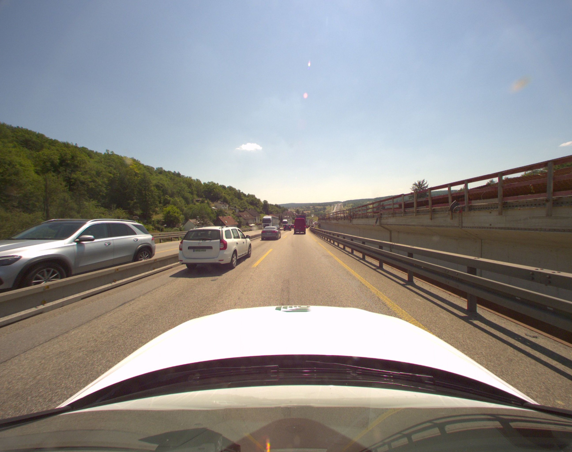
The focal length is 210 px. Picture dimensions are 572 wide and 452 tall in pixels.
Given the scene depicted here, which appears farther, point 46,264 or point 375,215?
point 375,215

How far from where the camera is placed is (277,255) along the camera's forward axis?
36.1ft

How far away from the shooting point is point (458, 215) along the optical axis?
1129 cm

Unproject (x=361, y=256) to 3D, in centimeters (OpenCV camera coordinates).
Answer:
(350, 153, 1045)

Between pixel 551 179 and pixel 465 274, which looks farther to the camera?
pixel 551 179

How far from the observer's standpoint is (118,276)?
18.4ft

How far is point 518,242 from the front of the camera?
31.0 feet

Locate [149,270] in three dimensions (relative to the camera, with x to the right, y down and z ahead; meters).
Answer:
(-4.44, 1.42, 6.74)

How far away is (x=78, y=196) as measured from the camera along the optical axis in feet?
164

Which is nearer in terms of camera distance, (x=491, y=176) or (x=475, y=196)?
(x=491, y=176)

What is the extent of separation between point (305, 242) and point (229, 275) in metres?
12.8

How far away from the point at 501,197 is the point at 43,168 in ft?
321

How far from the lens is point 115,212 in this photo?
222 ft

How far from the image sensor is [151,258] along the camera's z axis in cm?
695

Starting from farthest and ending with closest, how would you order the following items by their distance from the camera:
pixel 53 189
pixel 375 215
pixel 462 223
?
pixel 53 189
pixel 375 215
pixel 462 223

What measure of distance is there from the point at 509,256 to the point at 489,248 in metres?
1.00

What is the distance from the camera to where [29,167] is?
5127 cm

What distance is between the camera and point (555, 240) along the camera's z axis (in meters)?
7.66

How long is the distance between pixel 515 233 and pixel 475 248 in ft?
10.5

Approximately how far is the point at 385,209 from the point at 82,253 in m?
21.2

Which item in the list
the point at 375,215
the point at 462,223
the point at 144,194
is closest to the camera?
the point at 462,223

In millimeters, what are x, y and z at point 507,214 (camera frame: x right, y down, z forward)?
(8915, -410, 8786)

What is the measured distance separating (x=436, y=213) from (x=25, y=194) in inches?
2773
